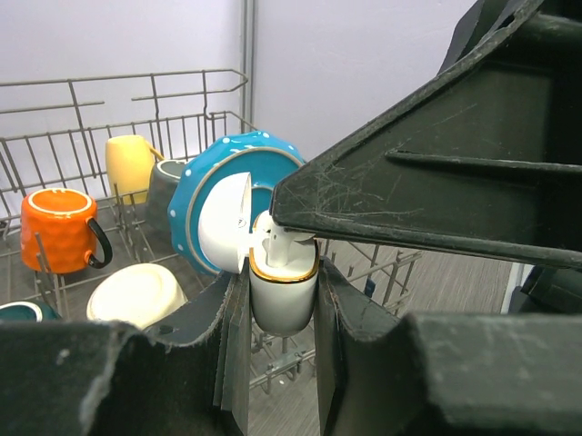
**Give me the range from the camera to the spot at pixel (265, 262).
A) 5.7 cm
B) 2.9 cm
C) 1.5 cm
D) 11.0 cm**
D

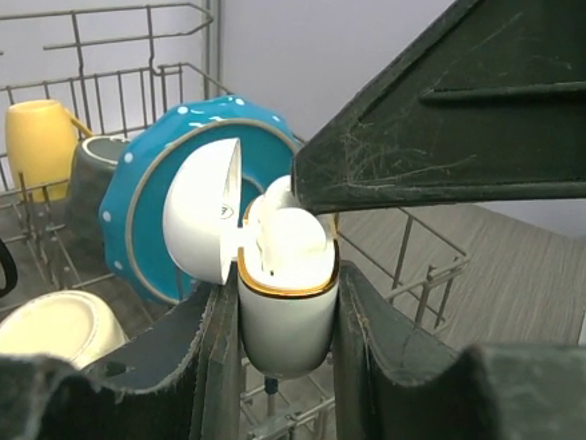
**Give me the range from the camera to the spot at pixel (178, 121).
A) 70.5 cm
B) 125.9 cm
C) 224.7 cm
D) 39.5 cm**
D

